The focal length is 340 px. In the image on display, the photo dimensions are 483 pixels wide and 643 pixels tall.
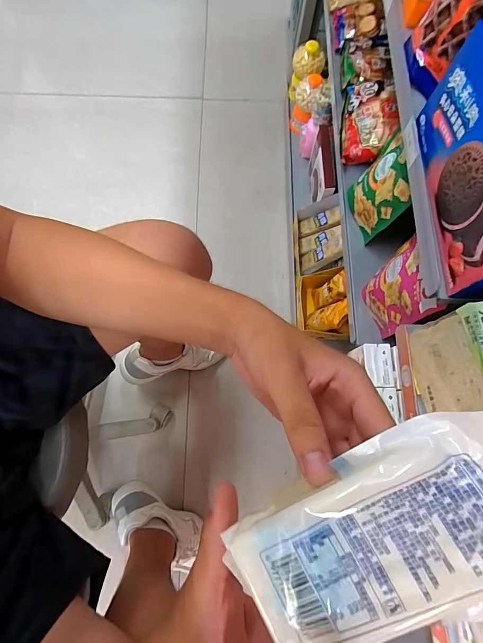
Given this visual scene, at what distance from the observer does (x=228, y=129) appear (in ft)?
4.01

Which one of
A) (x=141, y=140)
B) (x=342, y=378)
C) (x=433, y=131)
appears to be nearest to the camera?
(x=342, y=378)

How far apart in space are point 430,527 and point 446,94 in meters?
0.40

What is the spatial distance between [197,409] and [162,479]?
181 millimetres

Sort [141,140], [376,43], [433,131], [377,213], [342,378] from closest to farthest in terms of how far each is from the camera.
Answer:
1. [342,378]
2. [433,131]
3. [377,213]
4. [376,43]
5. [141,140]

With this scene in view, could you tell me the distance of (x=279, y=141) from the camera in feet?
3.87

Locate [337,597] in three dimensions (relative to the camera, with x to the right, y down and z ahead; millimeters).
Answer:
(40, 115, 139)

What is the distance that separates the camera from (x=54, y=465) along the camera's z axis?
1.591 ft

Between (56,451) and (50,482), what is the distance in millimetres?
42

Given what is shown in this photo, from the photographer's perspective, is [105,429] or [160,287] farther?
[105,429]

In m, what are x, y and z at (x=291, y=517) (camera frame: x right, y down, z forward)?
(0.023, 0.089, 0.152)

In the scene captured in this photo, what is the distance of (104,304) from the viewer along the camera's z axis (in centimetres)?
28.0

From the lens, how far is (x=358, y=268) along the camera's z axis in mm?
631

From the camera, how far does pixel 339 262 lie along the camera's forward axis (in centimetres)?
77.7

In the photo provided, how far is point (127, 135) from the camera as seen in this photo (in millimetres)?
1074

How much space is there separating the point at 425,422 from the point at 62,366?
36.3 centimetres

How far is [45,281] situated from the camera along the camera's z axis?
0.928 feet

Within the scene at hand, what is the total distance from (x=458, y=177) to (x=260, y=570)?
0.36 metres

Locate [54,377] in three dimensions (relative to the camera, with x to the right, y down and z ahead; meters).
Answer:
(-0.212, 0.063, 0.382)

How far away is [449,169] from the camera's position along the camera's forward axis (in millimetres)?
329

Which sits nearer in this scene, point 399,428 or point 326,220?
point 399,428

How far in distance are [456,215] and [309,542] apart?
0.32 m

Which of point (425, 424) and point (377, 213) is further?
point (377, 213)
